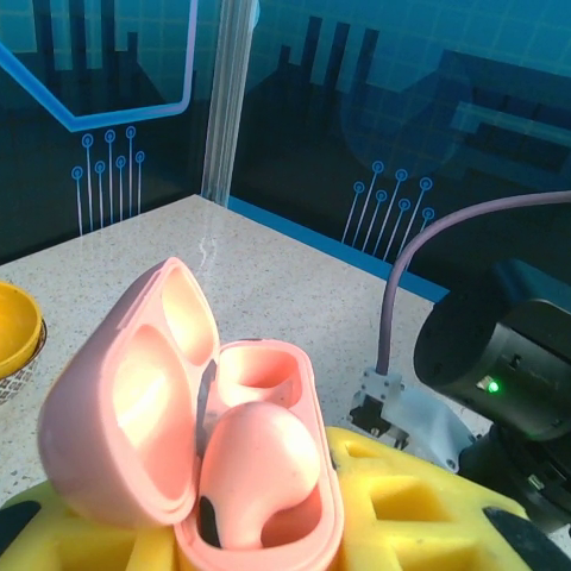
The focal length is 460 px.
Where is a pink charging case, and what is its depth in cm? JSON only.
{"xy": [123, 440], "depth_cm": 5.2}
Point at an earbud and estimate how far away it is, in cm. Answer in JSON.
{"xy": [259, 470], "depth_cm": 6.0}
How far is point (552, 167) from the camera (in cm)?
55.5
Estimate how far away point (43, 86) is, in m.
0.510
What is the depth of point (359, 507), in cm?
6.3
